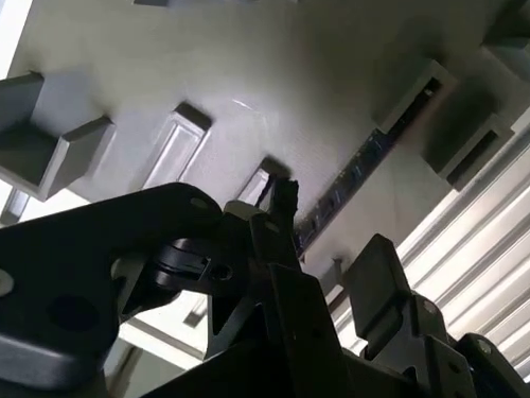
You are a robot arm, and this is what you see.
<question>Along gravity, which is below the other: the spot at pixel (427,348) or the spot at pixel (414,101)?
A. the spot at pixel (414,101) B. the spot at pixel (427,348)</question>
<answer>A.</answer>
